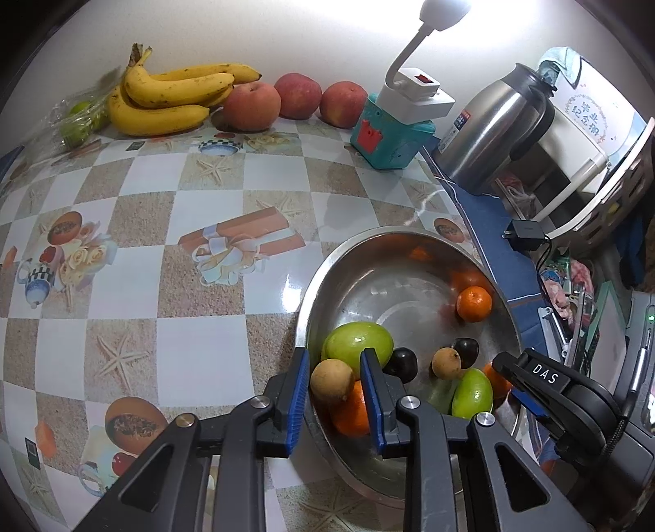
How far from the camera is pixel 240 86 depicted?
0.705 ft

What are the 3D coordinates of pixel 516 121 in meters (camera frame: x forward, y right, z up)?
(0.246, 0.288, 0.260)

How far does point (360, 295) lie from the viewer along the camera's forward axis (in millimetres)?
201

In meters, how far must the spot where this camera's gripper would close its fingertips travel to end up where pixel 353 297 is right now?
0.07

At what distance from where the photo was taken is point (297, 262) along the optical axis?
0.648ft

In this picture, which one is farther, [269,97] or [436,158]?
[436,158]

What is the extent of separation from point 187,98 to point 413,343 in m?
0.36

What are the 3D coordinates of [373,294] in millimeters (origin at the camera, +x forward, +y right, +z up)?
(207, 35, -5)

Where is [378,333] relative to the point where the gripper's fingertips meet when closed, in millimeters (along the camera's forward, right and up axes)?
(26, 30, 6)

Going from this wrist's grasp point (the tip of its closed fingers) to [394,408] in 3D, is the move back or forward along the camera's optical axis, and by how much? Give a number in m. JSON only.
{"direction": "back", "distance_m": 0.057}

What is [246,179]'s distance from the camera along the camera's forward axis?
0.717ft

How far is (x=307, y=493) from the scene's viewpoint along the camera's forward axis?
123mm

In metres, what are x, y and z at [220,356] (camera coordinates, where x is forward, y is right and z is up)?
(0.148, -0.073, -0.044)

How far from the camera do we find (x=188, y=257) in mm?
169

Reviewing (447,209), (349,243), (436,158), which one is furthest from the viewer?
(436,158)

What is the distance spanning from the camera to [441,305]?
22.9cm

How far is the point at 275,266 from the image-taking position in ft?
0.62

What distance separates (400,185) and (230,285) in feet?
0.80

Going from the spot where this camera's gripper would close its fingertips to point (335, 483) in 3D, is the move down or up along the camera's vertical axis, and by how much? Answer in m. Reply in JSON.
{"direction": "down", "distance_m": 0.097}

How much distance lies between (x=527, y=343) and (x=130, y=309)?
0.43 meters

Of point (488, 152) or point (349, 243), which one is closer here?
point (349, 243)

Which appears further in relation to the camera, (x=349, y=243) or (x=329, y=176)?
(x=329, y=176)

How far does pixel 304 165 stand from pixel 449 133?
0.28 meters

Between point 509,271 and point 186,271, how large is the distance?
40.2cm

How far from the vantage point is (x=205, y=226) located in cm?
18.4

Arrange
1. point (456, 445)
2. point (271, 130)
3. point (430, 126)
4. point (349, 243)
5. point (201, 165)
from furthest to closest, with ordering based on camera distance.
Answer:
point (271, 130)
point (430, 126)
point (201, 165)
point (349, 243)
point (456, 445)

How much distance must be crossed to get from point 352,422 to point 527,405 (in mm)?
161
